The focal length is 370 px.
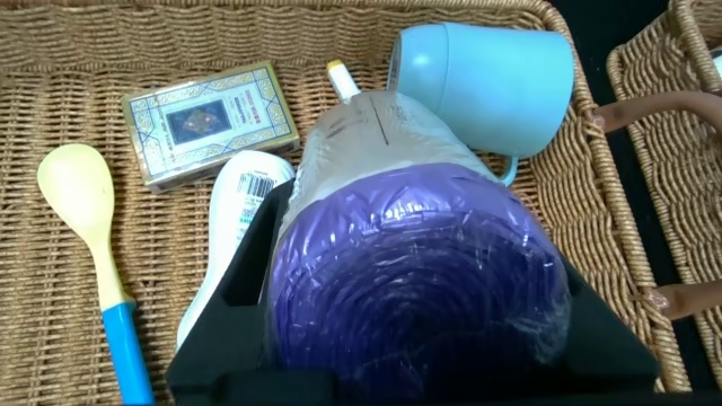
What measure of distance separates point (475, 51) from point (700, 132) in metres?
0.178

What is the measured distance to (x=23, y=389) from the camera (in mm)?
195

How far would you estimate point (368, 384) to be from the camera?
67 millimetres

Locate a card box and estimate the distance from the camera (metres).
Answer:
[209, 118], 0.230 metres

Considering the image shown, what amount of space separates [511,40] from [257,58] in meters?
0.168

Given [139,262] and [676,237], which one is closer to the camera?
[139,262]

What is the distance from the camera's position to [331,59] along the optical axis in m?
0.269

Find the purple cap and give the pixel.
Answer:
[417, 294]

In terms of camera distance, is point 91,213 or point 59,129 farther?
point 59,129

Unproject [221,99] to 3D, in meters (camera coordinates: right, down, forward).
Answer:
(-0.086, -0.066, 0.235)

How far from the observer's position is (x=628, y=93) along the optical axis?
0.298m

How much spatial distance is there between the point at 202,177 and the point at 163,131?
3.6cm

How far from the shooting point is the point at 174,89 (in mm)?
234

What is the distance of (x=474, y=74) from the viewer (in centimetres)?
20.7

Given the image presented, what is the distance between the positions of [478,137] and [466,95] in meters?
0.030

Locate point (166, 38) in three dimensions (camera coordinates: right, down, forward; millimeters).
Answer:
(-121, -105, 234)

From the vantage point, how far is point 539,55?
8.27 inches

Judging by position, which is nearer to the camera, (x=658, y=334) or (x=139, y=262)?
(x=658, y=334)

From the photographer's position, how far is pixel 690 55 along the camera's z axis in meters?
0.253
